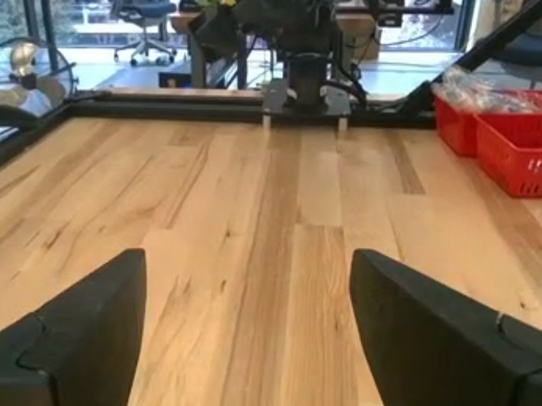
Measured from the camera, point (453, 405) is 7 cm away.
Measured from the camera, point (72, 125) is 74 cm away.
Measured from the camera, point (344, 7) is 210 cm away.
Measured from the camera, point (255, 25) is 49 cm away.
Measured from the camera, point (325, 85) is 74 cm away.
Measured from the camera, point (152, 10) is 399 cm away.
